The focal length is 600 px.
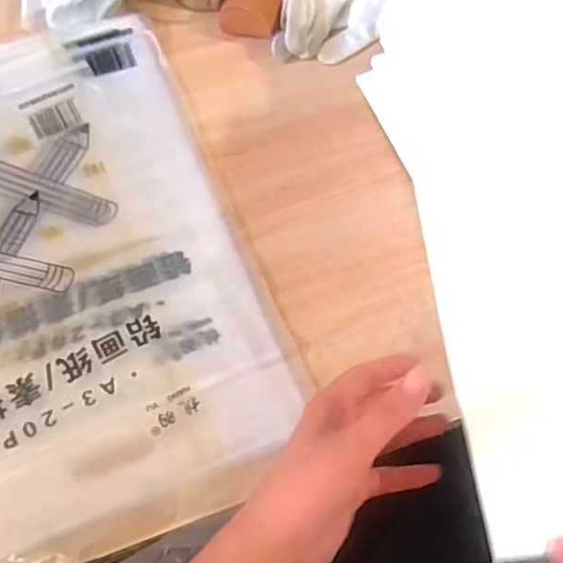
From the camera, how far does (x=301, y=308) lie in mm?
556

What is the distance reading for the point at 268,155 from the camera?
2.081ft

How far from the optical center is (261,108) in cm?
66.3

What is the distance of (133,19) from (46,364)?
387 millimetres

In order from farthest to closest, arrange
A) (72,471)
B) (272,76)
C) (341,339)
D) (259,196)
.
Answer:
(272,76), (259,196), (341,339), (72,471)

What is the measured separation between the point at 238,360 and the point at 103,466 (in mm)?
139

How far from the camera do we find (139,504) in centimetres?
47.8

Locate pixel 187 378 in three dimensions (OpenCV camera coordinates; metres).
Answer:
(-0.079, 0.084, 0.520)

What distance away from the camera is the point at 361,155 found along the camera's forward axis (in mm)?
623

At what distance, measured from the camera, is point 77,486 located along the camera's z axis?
1.592 feet

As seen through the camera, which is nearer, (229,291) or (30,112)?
(229,291)

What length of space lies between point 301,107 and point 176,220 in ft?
0.608

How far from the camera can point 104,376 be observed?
520 mm

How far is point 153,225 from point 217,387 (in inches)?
6.90

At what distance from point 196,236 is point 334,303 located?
5.74 inches

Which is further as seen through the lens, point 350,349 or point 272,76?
point 272,76

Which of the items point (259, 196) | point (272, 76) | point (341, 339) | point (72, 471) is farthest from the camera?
point (272, 76)

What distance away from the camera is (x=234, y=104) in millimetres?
663

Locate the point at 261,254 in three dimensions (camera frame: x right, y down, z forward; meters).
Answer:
(-0.017, -0.024, 0.584)

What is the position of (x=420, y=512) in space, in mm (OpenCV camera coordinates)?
(123, 206, 508)

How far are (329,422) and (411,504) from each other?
22.9 centimetres

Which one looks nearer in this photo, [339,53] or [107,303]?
[107,303]

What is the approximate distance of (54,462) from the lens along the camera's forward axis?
19.55 inches
